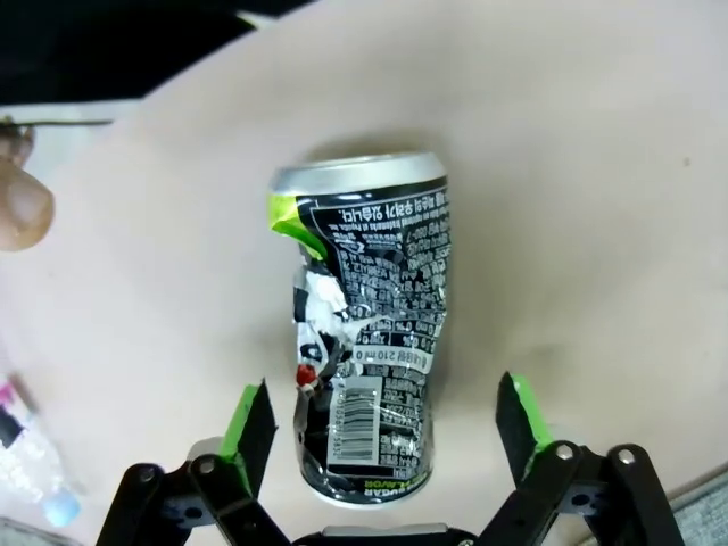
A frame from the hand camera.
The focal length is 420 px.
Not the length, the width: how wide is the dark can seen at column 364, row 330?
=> approx. 0.04 m
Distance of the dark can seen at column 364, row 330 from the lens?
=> approx. 0.11 m
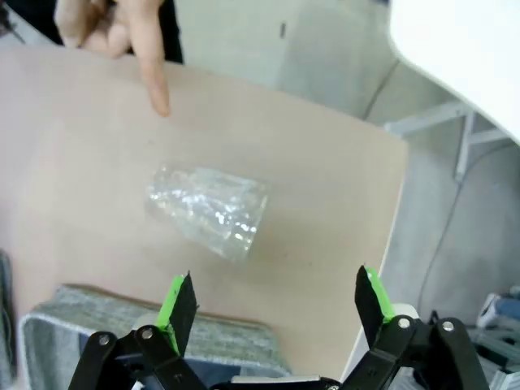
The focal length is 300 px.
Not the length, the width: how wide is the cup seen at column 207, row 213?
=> approx. 0.08 m
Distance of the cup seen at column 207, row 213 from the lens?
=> approx. 0.32 m
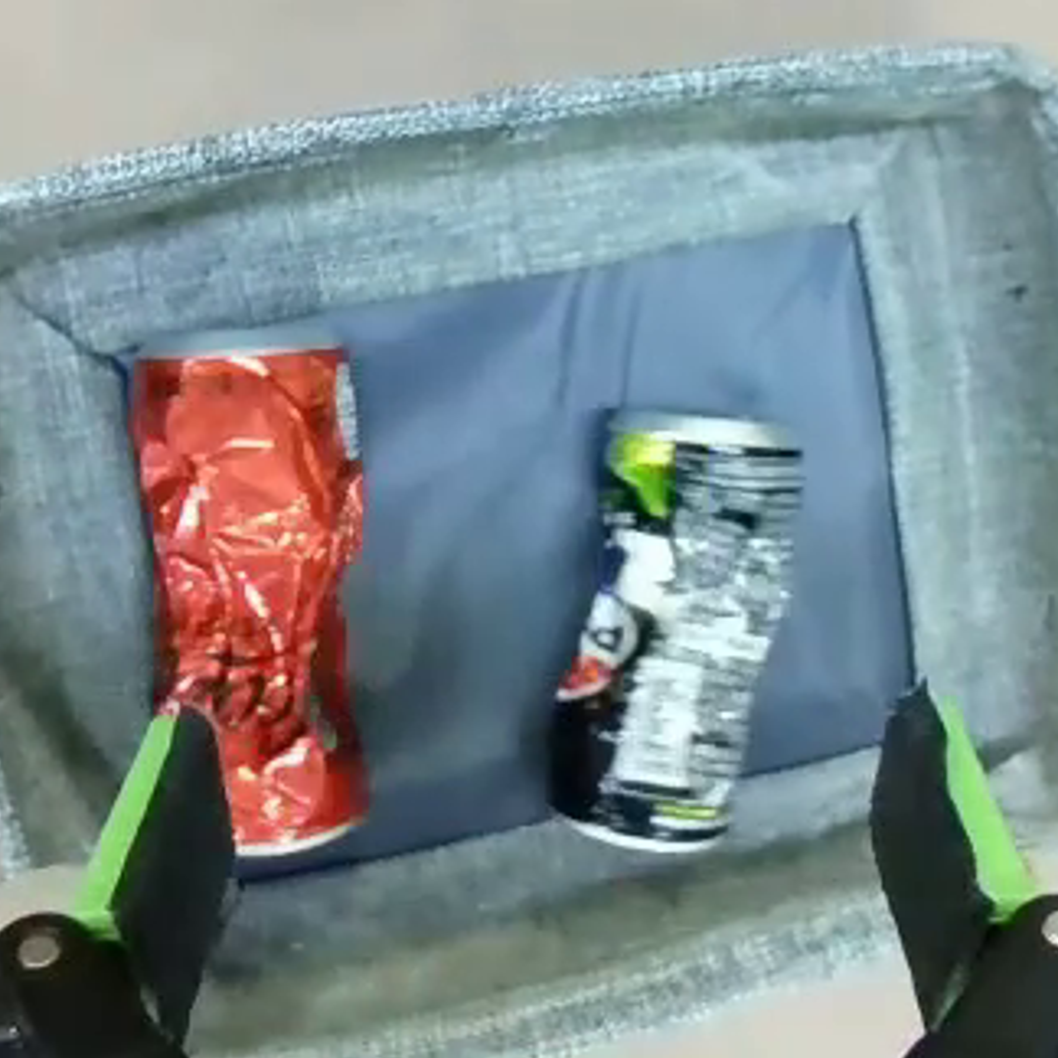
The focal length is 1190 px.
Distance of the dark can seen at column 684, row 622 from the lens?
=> approx. 0.29 m
